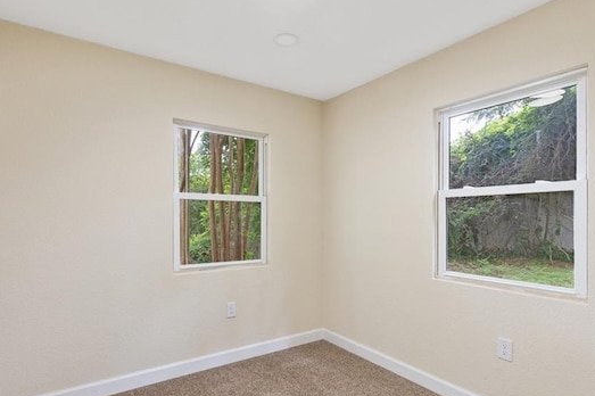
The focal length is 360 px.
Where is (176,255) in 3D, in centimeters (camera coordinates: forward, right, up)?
(273, -93, -44)

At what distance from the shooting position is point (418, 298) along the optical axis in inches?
103

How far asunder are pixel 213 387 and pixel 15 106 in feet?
7.27

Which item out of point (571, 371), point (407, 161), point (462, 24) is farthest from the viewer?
point (407, 161)

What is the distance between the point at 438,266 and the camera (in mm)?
2558

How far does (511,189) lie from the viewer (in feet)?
7.18

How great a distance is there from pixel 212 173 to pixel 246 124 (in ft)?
1.69

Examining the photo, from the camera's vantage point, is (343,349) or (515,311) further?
(343,349)

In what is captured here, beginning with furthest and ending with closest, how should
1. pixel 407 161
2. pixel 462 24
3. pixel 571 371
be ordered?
1. pixel 407 161
2. pixel 462 24
3. pixel 571 371

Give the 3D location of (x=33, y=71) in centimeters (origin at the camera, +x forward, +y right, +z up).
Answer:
(218, -162, 78)

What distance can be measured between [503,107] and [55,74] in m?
2.83

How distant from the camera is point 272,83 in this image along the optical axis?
10.3 feet

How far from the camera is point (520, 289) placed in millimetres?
2121

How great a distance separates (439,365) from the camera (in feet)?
8.07

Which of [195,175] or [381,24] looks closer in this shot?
[381,24]

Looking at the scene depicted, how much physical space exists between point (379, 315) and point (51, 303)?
2.35 meters

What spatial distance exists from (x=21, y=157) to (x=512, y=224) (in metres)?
3.02

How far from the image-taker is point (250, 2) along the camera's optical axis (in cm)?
195

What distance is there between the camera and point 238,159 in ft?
10.4

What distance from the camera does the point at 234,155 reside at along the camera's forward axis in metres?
3.14

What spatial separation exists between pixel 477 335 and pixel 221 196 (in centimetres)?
213

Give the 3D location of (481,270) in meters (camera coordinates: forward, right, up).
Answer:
(2.37, 1.21, -0.48)

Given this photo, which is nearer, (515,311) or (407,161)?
(515,311)
